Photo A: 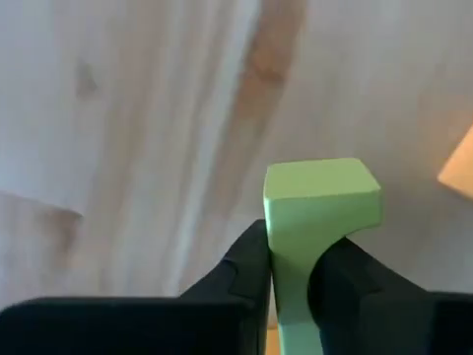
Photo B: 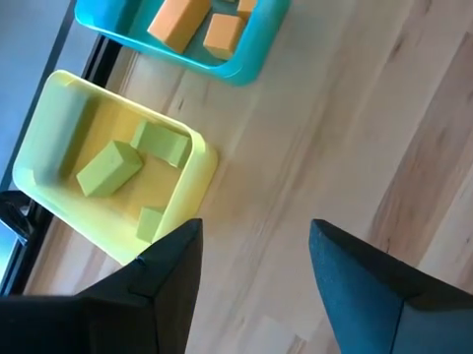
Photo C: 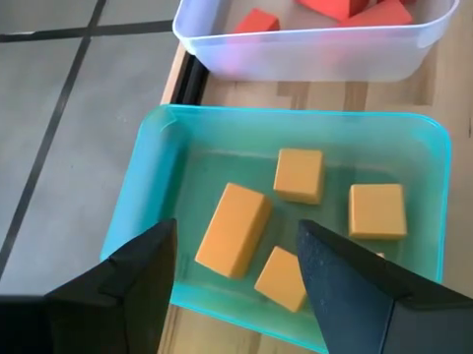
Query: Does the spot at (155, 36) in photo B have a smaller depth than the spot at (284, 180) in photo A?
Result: nope
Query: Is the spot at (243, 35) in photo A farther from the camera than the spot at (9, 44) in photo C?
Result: nope
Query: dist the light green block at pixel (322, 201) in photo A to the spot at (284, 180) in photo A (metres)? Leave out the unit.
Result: 0.015
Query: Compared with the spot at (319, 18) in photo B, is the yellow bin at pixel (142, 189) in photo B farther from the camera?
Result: yep
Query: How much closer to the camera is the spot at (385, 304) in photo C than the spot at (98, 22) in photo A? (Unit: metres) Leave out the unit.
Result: 0.041
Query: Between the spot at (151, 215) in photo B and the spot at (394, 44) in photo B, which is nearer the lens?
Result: spot at (394, 44) in photo B
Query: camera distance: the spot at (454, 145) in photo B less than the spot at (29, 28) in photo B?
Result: yep
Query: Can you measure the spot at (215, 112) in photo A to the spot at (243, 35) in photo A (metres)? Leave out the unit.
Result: 0.026
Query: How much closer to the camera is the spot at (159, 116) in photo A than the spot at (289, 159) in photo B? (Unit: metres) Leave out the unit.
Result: 0.165
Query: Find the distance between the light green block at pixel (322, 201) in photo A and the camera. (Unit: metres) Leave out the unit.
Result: 0.077
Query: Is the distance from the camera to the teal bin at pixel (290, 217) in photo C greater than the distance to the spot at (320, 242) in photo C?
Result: yep
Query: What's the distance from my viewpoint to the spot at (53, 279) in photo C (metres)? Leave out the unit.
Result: 1.287
